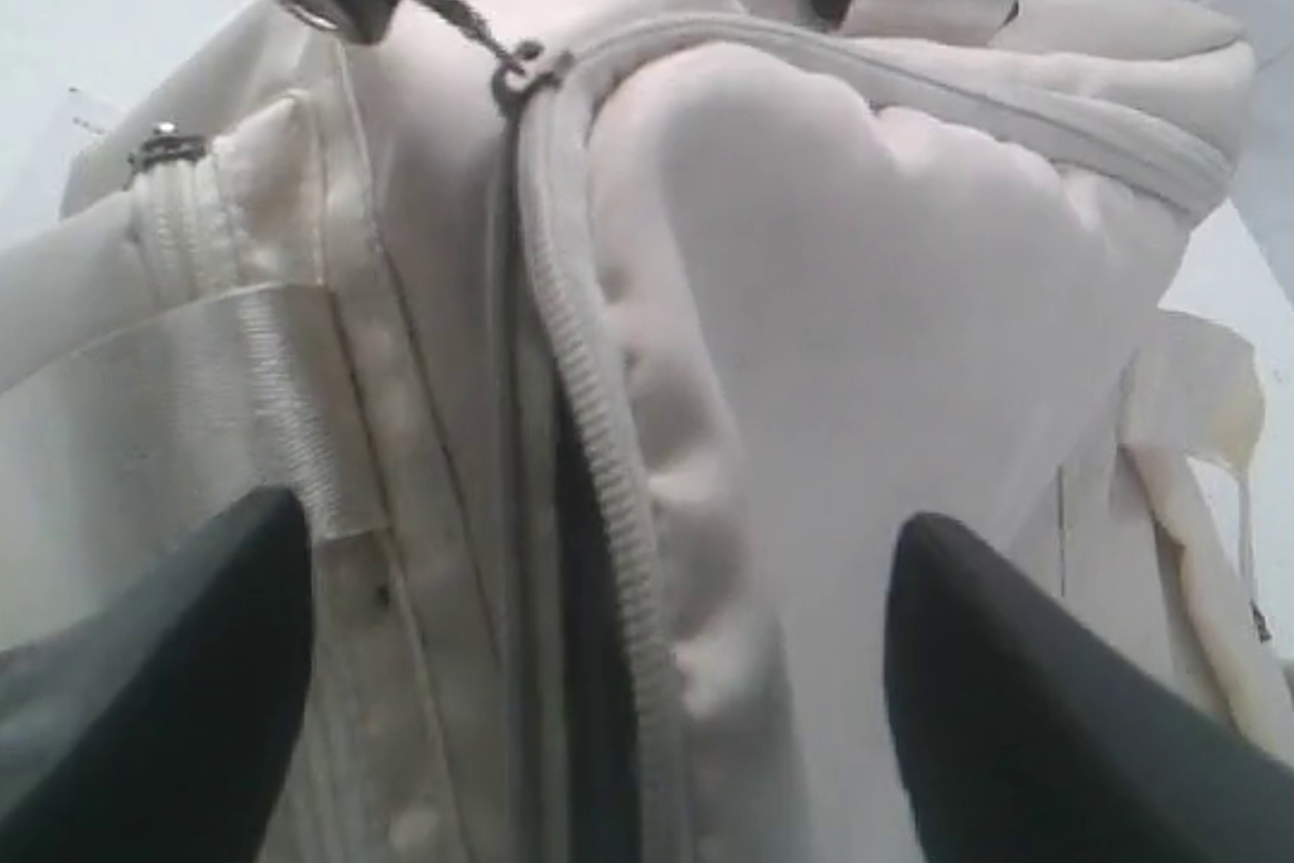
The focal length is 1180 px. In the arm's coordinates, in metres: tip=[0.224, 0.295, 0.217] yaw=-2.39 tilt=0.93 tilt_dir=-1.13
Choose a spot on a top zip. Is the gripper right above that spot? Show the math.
Top zip: pixel (600, 427)
Where the gripper would land: (459, 677)
Error right in the image ≈ 0.001 m
Error up in the image ≈ 0.020 m
Image right, in the arm's axes = (cos(yaw), sin(yaw)) = (cos(-2.39), sin(-2.39)) = (-0.731, -0.683)
Image up, in the arm's axes = (-sin(yaw), cos(yaw)) = (0.683, -0.731)
Move = error right * image right + error up * image up = 0.001 * (-0.731, -0.683) + 0.020 * (0.683, -0.731) = (0.013, -0.015) m
New position = tip + move = (0.224, 0.295) + (0.013, -0.015) = (0.237, 0.280) m
Length of the move = sqrt(0.013^2 + (-0.015)^2) = 0.01985 m
Lined up (within 0.02 m)? 0.01985 < 0.02, so yes
